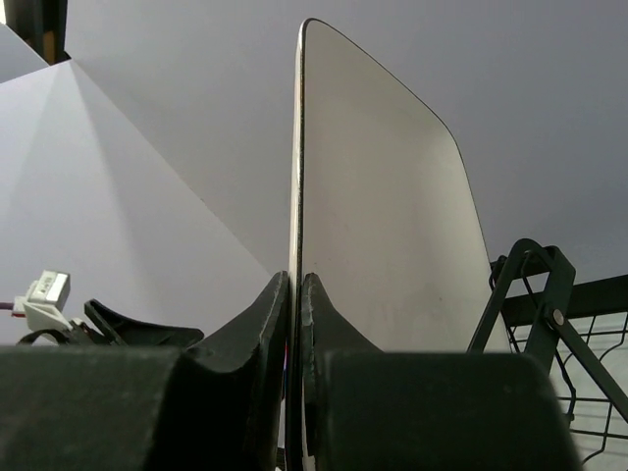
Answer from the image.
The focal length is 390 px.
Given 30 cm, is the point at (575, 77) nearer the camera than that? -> No
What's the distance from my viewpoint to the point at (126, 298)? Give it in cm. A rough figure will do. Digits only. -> 78
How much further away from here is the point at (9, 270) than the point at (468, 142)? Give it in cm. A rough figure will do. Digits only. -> 19
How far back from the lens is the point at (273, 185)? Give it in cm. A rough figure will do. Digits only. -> 77
